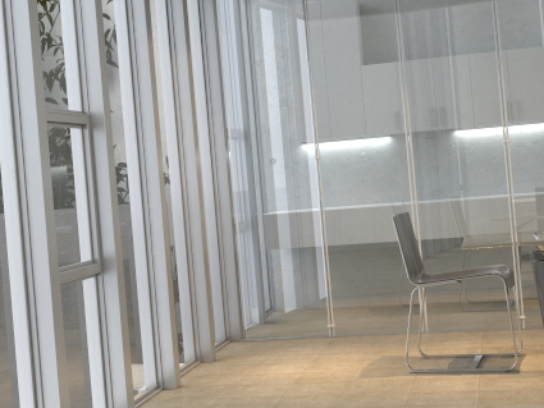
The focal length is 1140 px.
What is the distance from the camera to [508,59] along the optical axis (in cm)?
811

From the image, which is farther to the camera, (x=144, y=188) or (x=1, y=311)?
(x=144, y=188)

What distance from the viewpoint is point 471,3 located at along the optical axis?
8.14 meters

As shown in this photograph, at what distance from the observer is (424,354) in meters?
7.24

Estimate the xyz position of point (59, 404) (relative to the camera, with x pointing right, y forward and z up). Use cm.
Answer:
(-93, 495, -88)

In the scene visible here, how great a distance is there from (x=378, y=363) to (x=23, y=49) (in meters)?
3.29

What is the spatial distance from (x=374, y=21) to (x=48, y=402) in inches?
172

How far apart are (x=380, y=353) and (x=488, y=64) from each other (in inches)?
86.6

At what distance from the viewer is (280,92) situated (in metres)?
8.42

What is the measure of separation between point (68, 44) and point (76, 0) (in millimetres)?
266

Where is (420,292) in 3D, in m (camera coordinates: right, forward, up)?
(1.06, 8.33, -0.63)

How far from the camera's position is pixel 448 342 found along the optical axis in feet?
25.7

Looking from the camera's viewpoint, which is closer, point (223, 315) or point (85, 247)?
point (85, 247)

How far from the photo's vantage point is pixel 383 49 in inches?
327

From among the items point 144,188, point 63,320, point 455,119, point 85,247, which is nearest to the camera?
point 63,320

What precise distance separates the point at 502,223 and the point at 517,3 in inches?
60.7

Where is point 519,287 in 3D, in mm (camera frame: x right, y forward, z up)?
(1717, 8153, -579)

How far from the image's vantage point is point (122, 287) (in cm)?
590

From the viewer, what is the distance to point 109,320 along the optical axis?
5850mm

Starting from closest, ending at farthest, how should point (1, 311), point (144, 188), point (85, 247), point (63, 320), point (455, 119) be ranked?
point (1, 311) < point (63, 320) < point (85, 247) < point (144, 188) < point (455, 119)

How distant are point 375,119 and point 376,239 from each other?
87 cm

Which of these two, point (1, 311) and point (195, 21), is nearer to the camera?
point (1, 311)

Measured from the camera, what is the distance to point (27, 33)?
4910mm
